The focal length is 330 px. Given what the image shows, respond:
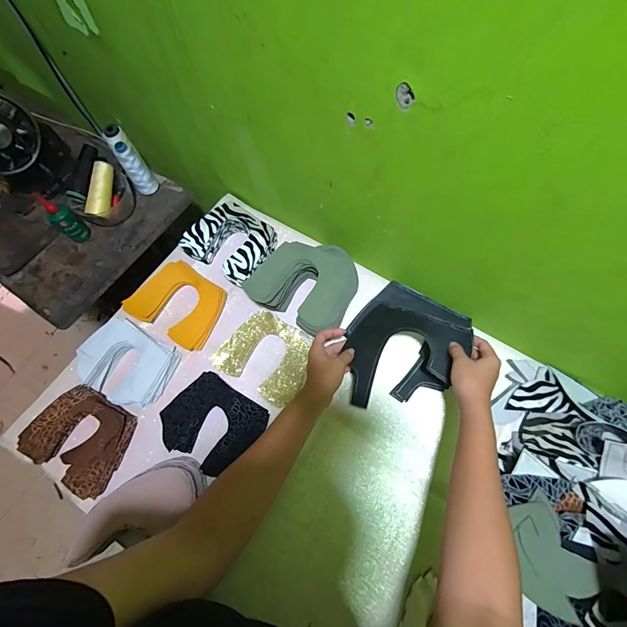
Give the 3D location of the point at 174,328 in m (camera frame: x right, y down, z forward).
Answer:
(-0.255, 0.029, 0.614)

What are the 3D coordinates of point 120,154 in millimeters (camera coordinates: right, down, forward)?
(-380, -312, 672)

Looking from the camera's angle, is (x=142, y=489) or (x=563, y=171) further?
(x=142, y=489)

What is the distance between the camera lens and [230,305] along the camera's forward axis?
65.0 centimetres

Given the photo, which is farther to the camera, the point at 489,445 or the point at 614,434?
the point at 614,434

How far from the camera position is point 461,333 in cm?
50.9

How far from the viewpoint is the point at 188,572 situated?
1.000 feet

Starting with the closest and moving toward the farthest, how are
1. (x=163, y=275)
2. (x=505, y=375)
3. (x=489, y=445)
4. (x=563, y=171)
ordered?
(x=563, y=171) → (x=489, y=445) → (x=505, y=375) → (x=163, y=275)

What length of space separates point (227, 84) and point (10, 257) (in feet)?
1.90

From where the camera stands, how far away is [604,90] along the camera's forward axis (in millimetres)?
249

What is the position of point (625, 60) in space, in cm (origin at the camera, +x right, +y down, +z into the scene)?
(21.1, -17.1, 23.1)

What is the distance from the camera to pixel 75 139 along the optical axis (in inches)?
32.71

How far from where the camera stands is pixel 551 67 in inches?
10.17

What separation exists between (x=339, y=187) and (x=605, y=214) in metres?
0.32

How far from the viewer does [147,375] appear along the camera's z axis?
1.844 feet

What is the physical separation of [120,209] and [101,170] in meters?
0.08

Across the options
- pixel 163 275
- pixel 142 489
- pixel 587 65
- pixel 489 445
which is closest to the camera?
pixel 587 65

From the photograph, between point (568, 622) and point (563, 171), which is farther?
point (568, 622)

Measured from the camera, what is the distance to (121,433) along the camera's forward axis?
540 mm

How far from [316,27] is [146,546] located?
0.52 m

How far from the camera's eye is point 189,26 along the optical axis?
1.472 feet

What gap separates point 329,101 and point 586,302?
15.47 inches

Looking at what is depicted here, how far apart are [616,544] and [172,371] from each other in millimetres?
684
